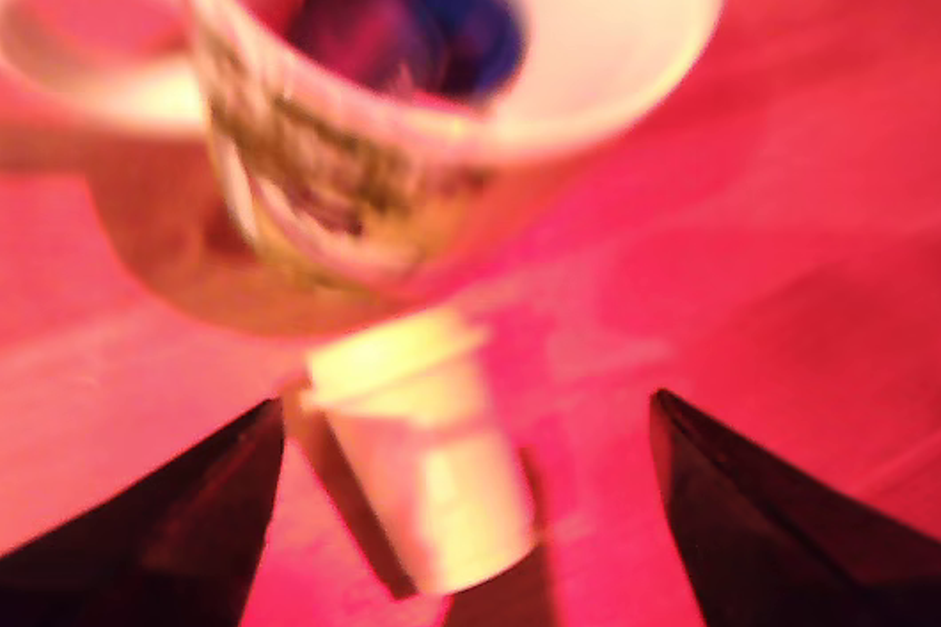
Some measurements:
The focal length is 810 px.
(1) open gripper how much for the cup at (400, 389)?
Solution: 2.7 centimetres
(2) What is the depth value of the cup at (400, 389)?
Solution: 13.7 centimetres
(3) How long is the cup at (400, 389) in reality?
Solution: 4.5 centimetres
